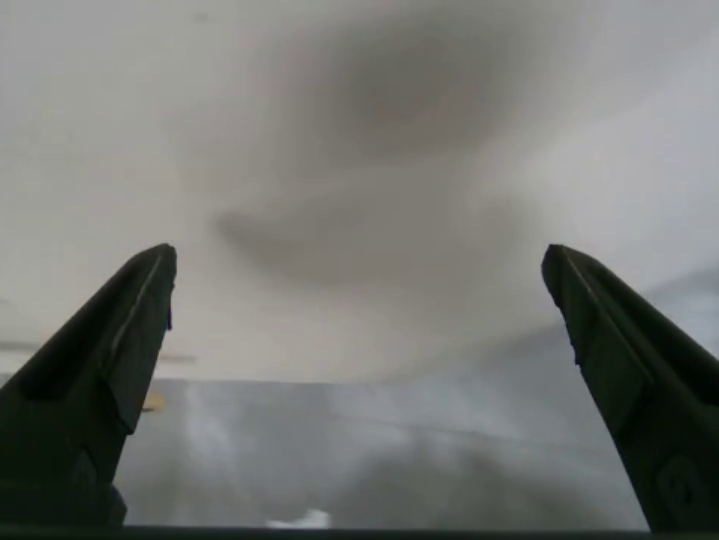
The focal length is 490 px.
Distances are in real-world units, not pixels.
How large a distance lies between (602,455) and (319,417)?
42.8 centimetres

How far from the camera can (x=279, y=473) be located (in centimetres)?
85.7

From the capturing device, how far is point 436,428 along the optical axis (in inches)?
29.55

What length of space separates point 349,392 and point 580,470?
0.351m

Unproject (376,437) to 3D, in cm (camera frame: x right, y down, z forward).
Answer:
(2.6, 26.7, 78.9)

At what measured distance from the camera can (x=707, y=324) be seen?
2.018 ft

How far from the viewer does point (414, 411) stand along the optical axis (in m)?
0.772

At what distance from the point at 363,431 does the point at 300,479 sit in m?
0.148

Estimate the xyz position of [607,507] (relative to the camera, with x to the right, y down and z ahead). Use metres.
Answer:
(0.309, 0.298, 0.635)

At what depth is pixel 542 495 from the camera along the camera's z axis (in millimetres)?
669

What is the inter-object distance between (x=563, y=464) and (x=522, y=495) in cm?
7.1

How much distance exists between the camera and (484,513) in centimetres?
69.5

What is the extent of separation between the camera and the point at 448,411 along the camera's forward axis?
74.9 centimetres

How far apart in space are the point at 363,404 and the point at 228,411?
0.952 ft

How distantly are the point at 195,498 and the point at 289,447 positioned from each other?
0.237 meters

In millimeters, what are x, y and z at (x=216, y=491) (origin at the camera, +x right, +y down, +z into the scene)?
(-270, 415, 904)

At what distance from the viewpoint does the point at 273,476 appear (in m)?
0.863

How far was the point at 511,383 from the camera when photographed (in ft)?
2.358
